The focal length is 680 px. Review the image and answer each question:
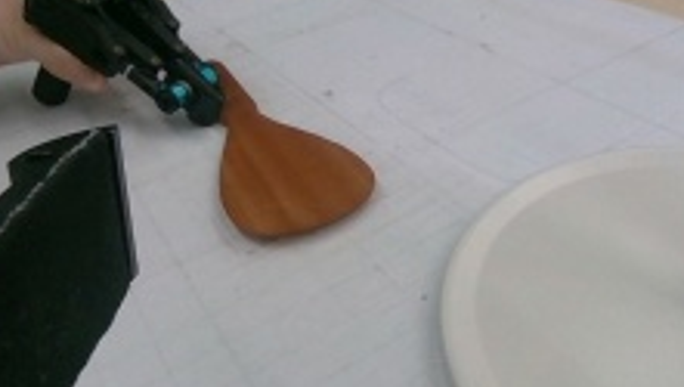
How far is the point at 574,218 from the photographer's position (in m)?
0.29

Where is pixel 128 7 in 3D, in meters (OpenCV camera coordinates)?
(-0.133, -0.116, 0.414)

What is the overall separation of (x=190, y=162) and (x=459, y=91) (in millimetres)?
169

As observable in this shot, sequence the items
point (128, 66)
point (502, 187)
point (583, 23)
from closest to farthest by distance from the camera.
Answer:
point (502, 187) → point (128, 66) → point (583, 23)

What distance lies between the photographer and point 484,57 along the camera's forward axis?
45.2 centimetres

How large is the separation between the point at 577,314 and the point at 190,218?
192mm

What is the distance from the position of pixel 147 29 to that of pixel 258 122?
94 mm

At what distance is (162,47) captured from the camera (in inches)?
16.41

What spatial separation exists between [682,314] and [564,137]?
0.14 metres

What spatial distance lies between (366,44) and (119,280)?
42.3 centimetres

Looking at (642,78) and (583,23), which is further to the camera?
(583,23)

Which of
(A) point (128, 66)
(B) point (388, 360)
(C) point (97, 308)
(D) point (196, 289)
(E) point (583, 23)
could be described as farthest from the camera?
(E) point (583, 23)

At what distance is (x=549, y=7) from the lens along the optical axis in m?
0.51

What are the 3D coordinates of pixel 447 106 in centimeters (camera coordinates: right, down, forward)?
(6.4, -5.3, 40.4)

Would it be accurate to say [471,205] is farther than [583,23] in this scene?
No

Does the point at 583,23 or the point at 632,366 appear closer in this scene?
the point at 632,366

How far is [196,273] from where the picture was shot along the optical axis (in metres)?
0.31

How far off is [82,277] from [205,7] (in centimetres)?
56.8

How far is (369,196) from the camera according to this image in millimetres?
339

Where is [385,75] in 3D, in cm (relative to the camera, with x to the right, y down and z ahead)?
(3.0, -8.0, 44.9)

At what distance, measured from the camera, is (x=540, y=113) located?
38.3 cm

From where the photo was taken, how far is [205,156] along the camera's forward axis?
1.295ft

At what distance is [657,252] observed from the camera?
0.874 feet
